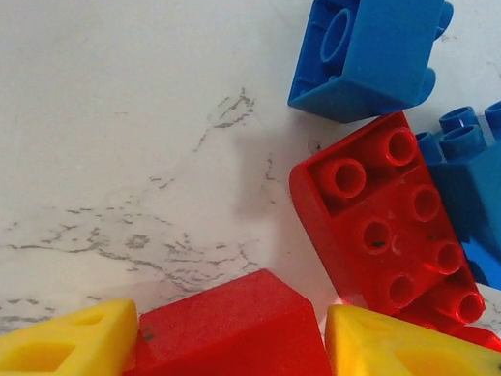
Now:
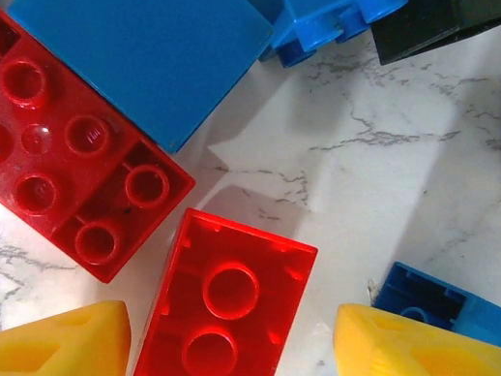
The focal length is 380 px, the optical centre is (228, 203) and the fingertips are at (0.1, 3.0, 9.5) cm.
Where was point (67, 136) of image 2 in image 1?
[437, 253]
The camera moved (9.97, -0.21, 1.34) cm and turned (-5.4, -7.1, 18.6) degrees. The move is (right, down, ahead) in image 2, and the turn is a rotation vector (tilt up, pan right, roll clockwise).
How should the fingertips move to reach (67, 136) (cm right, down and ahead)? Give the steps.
Same point in image 1: (437, 253)
Lens distortion: small
With the camera's turn undone = (437, 253) rotated by (5.4, 7.1, -18.6) degrees = (502, 137)
Disparity in x = 502 - 67 = 435 px
Pixels from centre = 502 - 228 = 274 px
Depth = (focal length * move right - pixels from centre * move ahead) / disparity = (380 * 9.97 - 274 * 1.34) / 435 = (3788.6 - 367.16) / 435 = 3421.44 / 435 = 7.9 cm
Right of the camera = (x - centre x) * depth / focal length = (67 - 228) * 7.9 / 380 = -3.3 cm
Down from the camera = (y - centre y) * depth / focal length = (136 - 203) * 7.9 / 380 = -1.4 cm
Offset = (right, down, depth) - fingertips = (-3.3, -1.4, 7.9) - (0.1, 3.0, 9.5) = (-3.4, -4.4, -1.6) cm
Is that point where the fingertips would close? no
